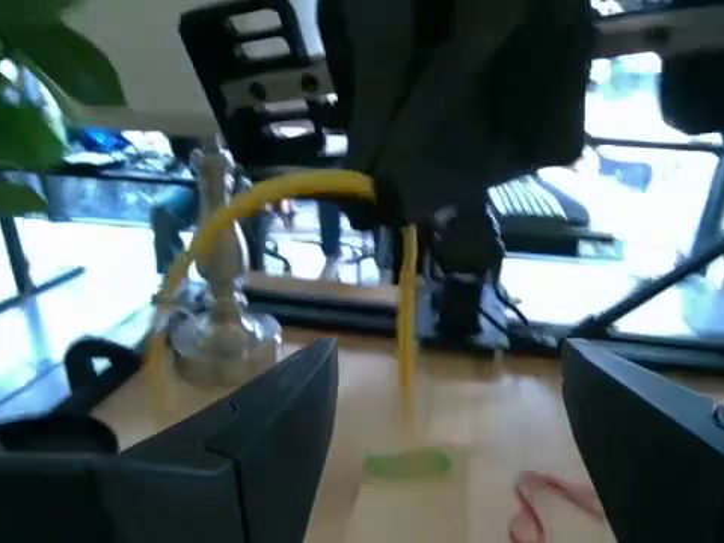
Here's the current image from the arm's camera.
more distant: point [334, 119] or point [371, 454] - point [371, 454]
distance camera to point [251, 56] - 6.7 inches
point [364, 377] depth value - 22.6 inches
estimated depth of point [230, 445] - 2.4 inches
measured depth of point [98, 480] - 1.4 inches
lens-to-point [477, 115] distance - 4.3 inches
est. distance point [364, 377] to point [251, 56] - 17.8 inches
